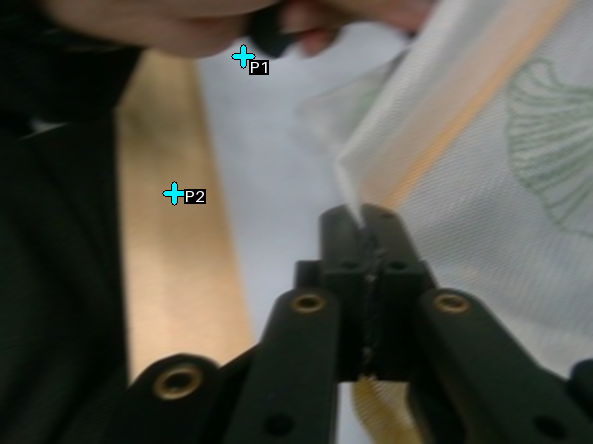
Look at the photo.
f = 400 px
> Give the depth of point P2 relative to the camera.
27.4 cm
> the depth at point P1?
31.3 cm
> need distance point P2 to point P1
12.3 cm
